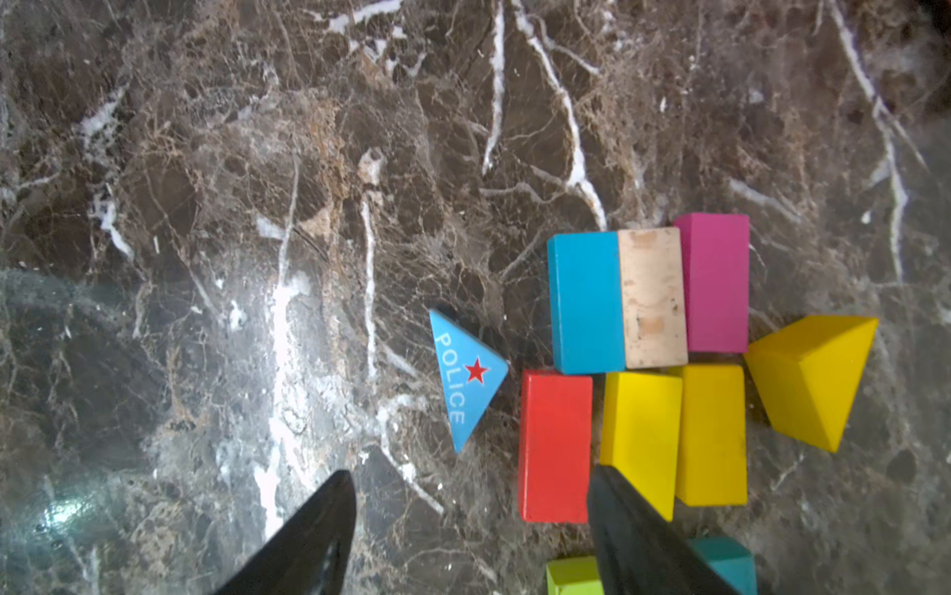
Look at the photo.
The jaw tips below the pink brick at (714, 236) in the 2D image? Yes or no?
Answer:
Yes.
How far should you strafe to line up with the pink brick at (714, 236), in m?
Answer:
Right 0.111 m.
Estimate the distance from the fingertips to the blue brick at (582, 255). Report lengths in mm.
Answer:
101 mm.
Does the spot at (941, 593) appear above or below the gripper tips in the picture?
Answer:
Below.
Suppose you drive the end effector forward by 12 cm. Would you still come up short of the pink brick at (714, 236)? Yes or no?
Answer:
No.
